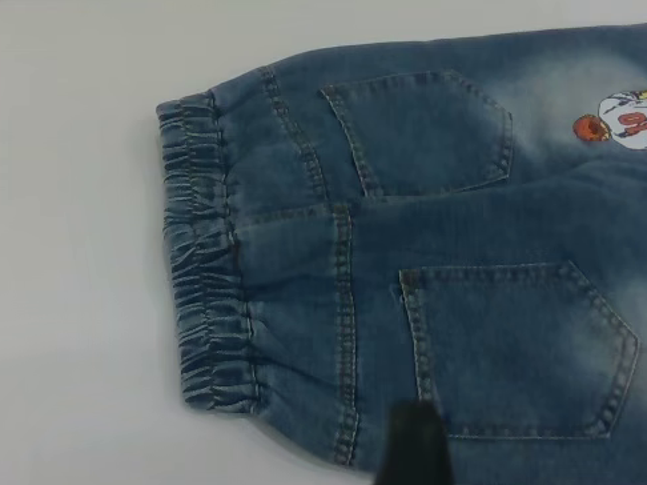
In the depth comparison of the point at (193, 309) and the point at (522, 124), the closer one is the point at (193, 309).
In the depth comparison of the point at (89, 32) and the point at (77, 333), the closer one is the point at (77, 333).
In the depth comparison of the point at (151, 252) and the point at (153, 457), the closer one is the point at (153, 457).
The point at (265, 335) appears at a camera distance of 0.470 metres.
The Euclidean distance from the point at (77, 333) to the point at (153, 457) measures 0.093 metres.
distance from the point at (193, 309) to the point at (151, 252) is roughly 0.061 metres
